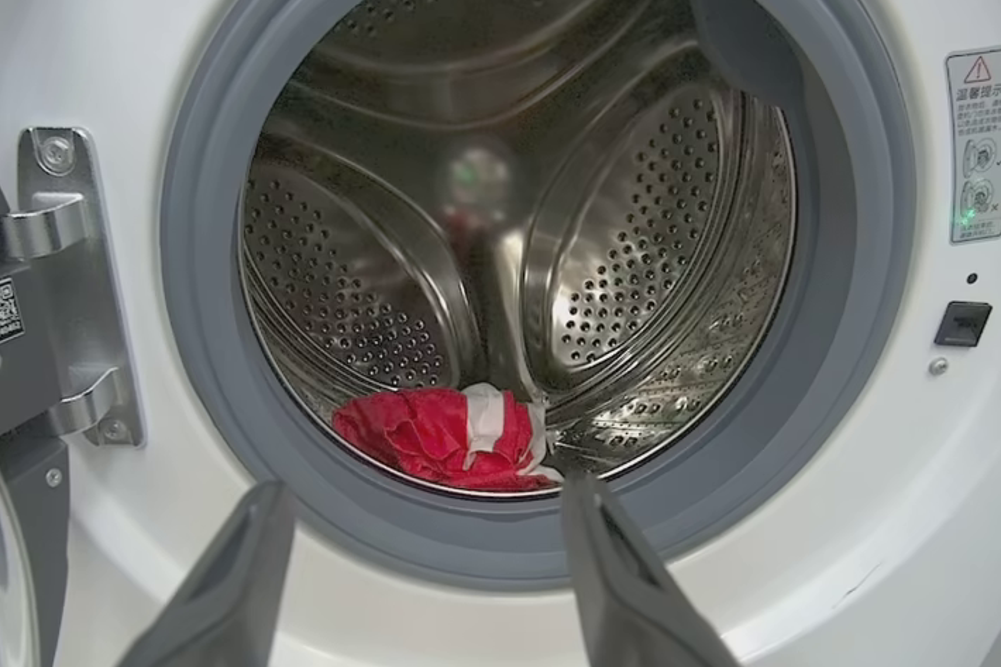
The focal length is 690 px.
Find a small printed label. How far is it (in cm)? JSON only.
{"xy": [977, 69], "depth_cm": 25.8}
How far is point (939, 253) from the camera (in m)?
0.301
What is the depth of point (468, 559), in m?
0.375
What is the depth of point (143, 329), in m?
0.293
